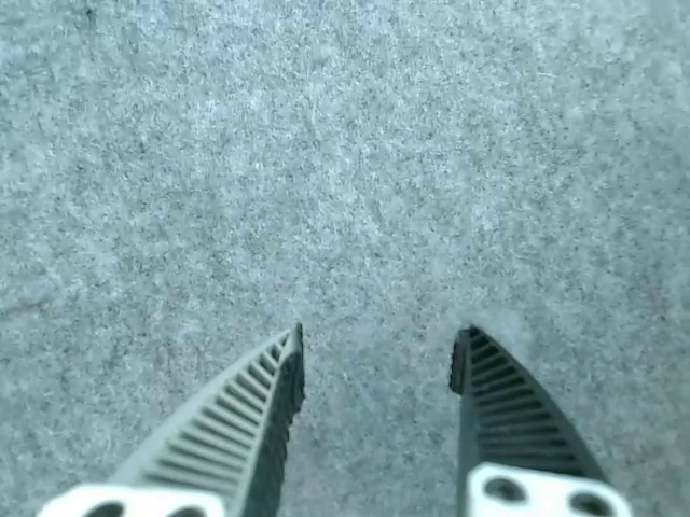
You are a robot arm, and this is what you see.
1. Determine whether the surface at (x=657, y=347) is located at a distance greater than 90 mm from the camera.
Yes
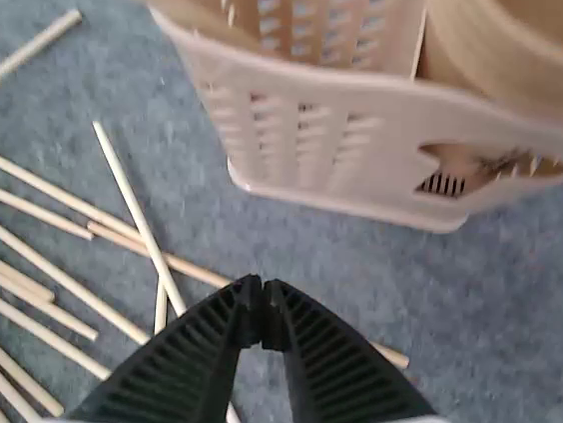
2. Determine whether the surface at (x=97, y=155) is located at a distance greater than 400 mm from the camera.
No
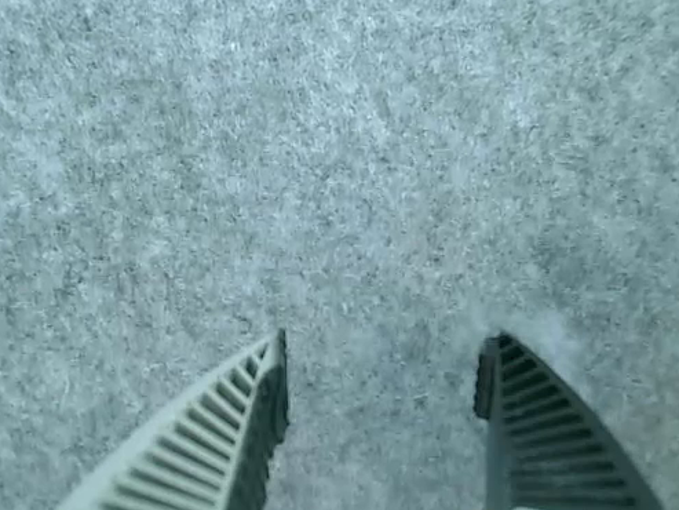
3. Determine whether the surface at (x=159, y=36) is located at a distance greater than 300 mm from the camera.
No
